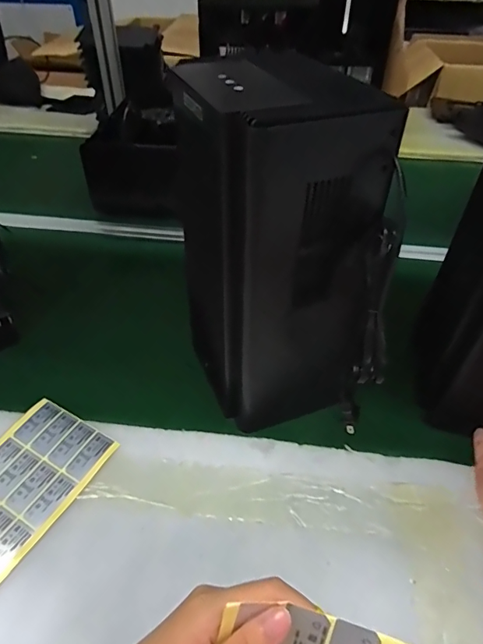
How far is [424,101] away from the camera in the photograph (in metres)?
1.501

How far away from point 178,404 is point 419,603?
57.3cm

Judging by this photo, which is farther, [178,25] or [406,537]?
[178,25]

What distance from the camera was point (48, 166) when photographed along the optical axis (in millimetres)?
1104

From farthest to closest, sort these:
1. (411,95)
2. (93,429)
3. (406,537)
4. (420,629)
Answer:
(411,95)
(93,429)
(406,537)
(420,629)

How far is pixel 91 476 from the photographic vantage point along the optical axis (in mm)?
474

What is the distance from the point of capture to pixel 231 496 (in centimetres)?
46.3

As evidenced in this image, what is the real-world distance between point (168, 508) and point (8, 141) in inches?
42.62

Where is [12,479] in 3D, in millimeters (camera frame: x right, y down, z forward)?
(-238, 165, 468)

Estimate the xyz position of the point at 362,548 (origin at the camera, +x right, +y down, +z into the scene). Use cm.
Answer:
(11.5, 21.5, 42.7)

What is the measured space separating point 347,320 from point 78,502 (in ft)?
1.109

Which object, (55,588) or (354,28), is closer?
(55,588)

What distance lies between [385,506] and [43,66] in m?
1.788

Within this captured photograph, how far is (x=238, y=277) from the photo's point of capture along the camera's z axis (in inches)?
15.59

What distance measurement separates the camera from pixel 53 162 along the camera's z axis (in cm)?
110.8

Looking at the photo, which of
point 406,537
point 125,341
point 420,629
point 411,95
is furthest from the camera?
point 411,95

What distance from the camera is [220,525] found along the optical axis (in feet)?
1.449

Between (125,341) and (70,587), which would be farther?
(125,341)

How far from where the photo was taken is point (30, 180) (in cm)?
108.2

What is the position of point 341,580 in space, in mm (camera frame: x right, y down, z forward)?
(91, 235, 408)

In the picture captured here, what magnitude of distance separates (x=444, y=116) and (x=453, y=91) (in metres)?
0.141

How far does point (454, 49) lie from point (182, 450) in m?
1.742

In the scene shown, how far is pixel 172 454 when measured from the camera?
490 mm
